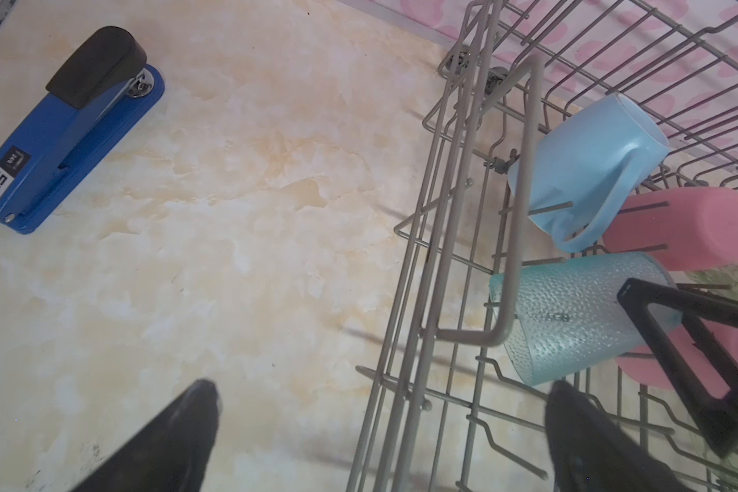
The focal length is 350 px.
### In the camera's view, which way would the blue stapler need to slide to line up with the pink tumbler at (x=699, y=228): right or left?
Right

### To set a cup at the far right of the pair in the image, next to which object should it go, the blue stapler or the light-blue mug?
The light-blue mug

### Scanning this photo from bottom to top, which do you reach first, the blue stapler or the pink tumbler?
The pink tumbler

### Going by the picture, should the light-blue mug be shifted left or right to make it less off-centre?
Left

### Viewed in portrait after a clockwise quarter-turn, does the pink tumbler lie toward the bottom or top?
Bottom

